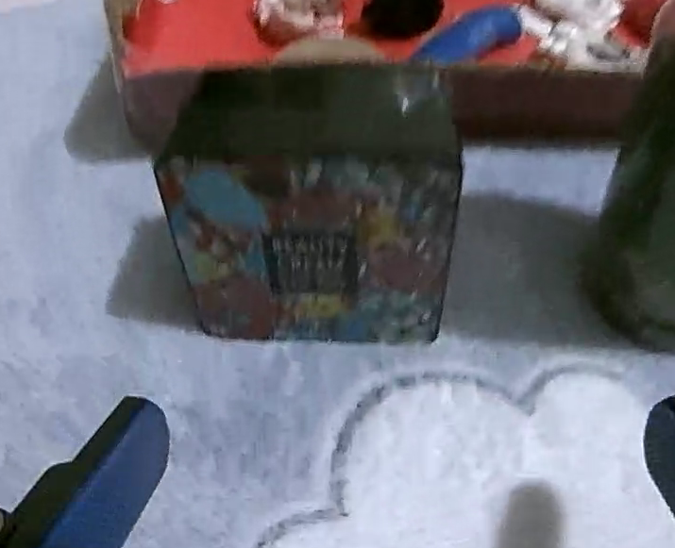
(1) Give an estimate of the distance between the spot at pixel (641, 113) and the printed tin near (314, 224). No need to be exact.
Solution: 88 mm
(2) What is the distance between the camera and the printed tin near (314, 224)? No need to be exact.
Solution: 128 mm
(3) For this image, determine the depth of the spot at pixel (560, 124). No need to be exact.
Solution: 212 mm
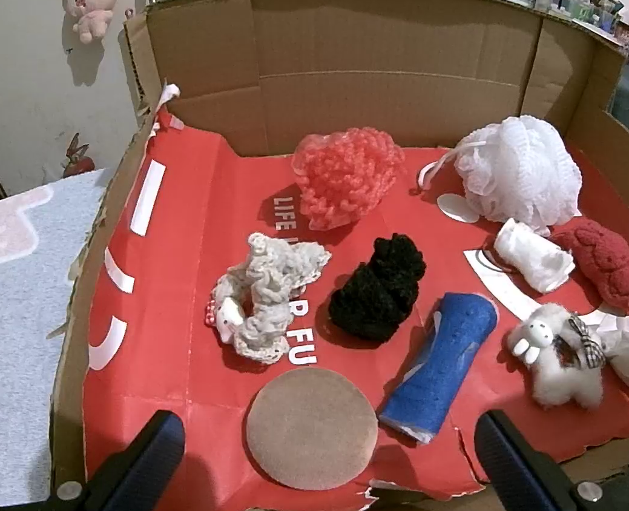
(4) Give an estimate of the distance between the cream crochet scrunchie near (267, 294) and the white plush lamb near (560, 355). No need to be exact.
Solution: 147 mm
(5) What is the distance between the camera and the blue roll near (443, 368)? No need to be exact.
Solution: 145 mm
(6) For this image, determine the depth of the spot at pixel (138, 448). No need to be exact.
Solution: 78 mm
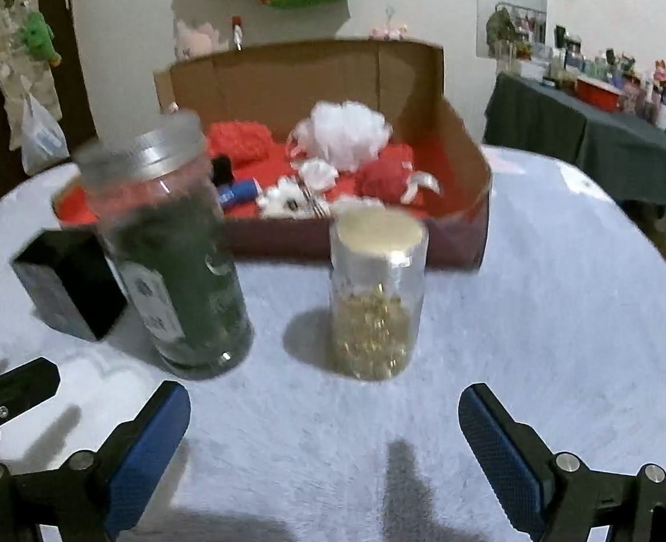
(7) Give an estimate of the distance between the red-lined box near (463, 220) and the pale rug near (584, 324). No need to be exact.
Solution: 109 mm
(8) What is the distance between the camera and the spot at pixel (465, 367)? No need to be exact.
Solution: 174 mm
(9) For this image, determine the depth of the spot at pixel (519, 366). No need to be exact.
Solution: 171 mm
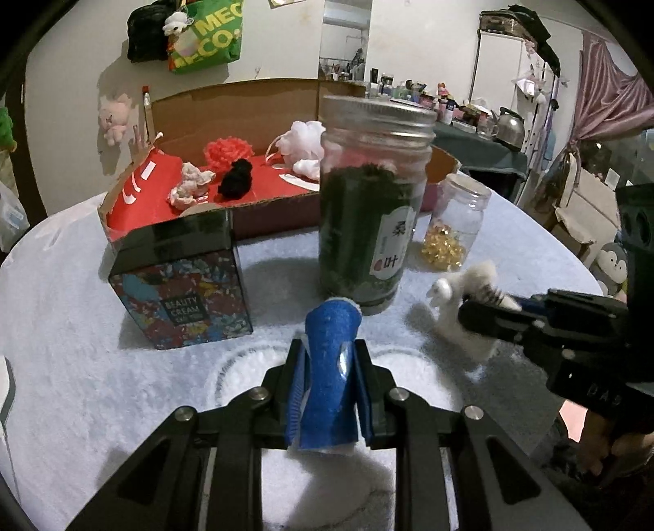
(10) Give an estimate of the distance between the blue felt roll near (329, 376) and the cream carton near (181, 286). No need to be exact.
Solution: 79 mm
(11) What is the distance between the camera and the green-leaf jar near (370, 204)? No need to be exact.
Solution: 109 mm
(12) For this image, determine the depth of the blue felt roll near (329, 376). No need to be exact.
Solution: 100 mm
